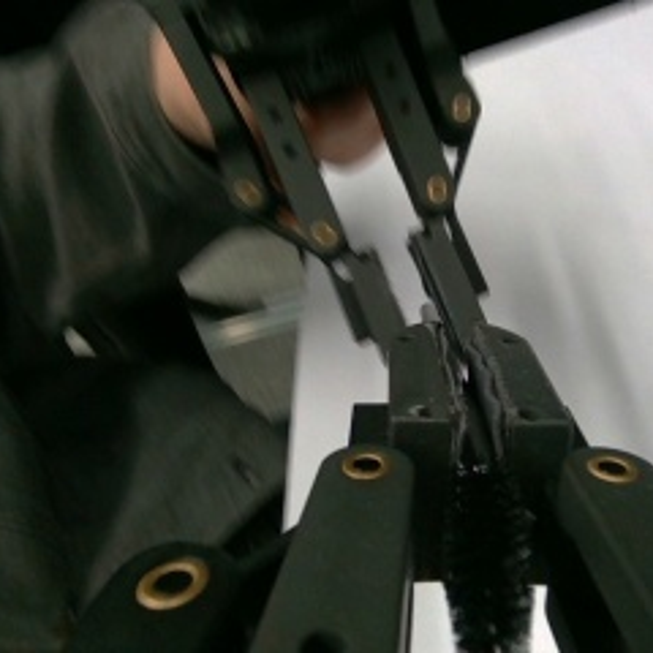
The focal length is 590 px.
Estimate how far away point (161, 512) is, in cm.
31.3
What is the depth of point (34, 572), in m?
0.279
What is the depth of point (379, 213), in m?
0.362
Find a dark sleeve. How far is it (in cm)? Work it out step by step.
Pixel: (14, 186)
Opposite edges: (0, 60), (46, 329)
Size in the image = sqrt((46 - 0)^2 + (329 - 60)^2) = 273 px
True size ≈ 14.7 cm
Depth = focal length * true size / size in the image = 590 * 14.7 / 273 = 31.8 cm
